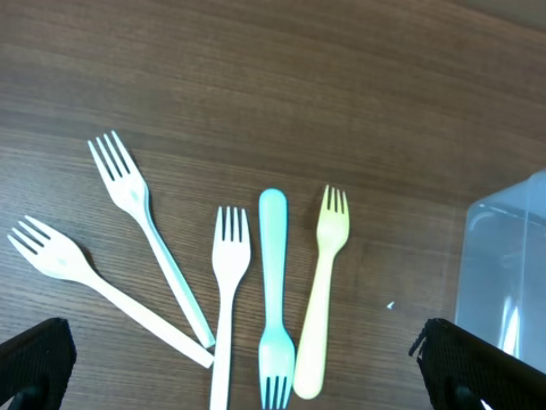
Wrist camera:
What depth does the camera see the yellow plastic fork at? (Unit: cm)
Around 28.5 centimeters.
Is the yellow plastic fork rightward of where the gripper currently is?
yes
